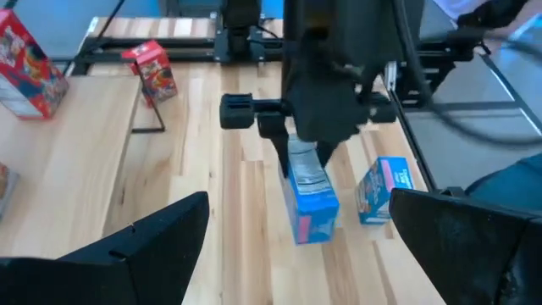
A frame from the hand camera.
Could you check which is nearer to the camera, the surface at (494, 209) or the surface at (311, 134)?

the surface at (494, 209)

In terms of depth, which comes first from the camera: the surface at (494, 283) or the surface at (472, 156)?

the surface at (494, 283)

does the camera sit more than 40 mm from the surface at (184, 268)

yes

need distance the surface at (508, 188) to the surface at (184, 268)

886 mm

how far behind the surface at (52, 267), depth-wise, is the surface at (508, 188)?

659 mm

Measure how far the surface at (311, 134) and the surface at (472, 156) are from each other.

2097 mm

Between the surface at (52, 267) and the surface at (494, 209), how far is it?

96 mm

